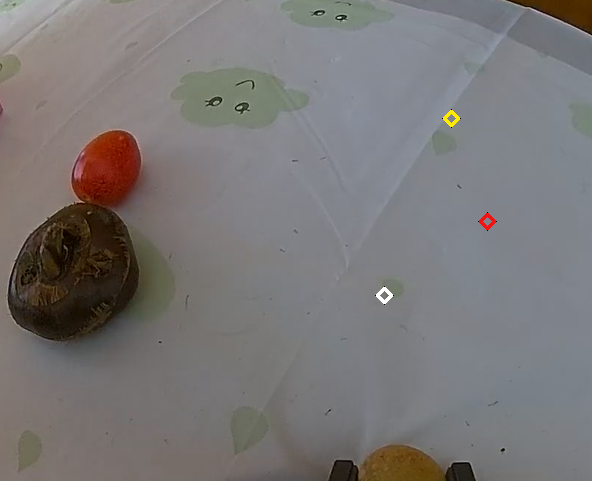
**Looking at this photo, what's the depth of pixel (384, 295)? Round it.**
6 inches

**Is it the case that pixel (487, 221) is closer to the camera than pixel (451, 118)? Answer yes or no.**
Yes

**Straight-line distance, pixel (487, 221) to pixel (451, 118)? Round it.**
2 inches

